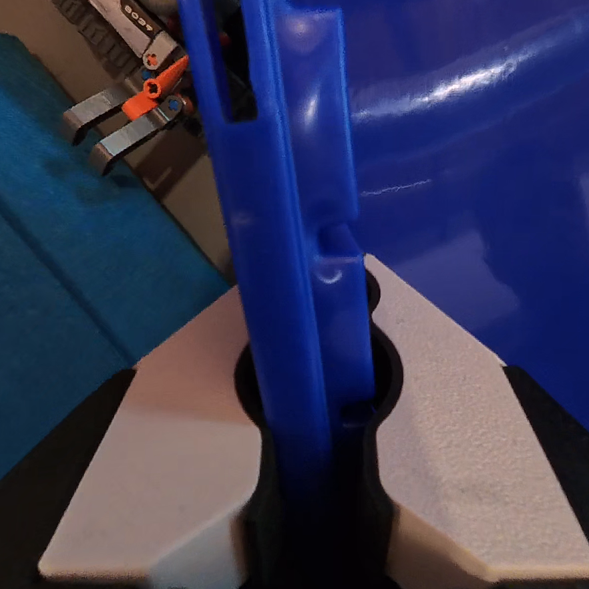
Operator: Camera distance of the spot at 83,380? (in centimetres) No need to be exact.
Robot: It's 17 centimetres away.
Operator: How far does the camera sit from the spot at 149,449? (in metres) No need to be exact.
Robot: That's 0.08 metres.
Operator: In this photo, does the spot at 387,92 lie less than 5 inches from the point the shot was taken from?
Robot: Nope
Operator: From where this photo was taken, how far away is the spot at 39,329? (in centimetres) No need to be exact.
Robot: That's 17 centimetres.
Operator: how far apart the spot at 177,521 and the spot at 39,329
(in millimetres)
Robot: My estimate is 118 millimetres.
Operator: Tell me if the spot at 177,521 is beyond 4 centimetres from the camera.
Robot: Yep
